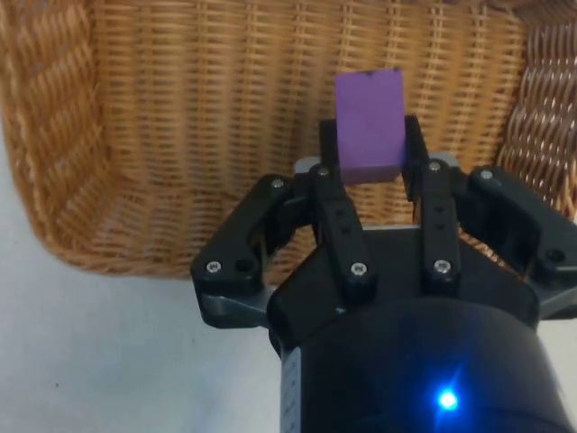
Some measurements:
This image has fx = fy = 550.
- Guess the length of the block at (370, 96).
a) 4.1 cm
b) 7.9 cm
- a
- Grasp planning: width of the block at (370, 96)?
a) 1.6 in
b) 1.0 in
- b
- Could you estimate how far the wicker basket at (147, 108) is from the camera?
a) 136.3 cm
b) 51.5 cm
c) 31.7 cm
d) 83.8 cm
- c
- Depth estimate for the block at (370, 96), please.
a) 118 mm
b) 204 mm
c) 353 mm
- b
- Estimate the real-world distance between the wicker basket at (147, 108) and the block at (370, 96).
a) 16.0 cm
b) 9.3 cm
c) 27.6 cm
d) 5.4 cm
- a
